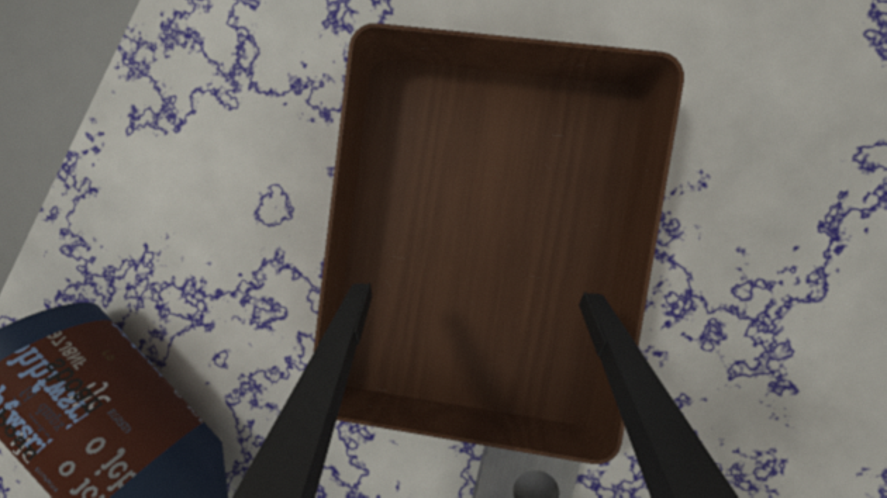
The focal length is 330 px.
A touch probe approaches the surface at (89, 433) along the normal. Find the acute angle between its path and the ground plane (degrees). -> 51°
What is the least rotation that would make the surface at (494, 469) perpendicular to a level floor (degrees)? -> 90°
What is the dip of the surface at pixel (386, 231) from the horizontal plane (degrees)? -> 0°
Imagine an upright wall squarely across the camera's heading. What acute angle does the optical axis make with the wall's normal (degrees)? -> 86°
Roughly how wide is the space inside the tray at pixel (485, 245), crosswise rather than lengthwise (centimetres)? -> 16.4 cm
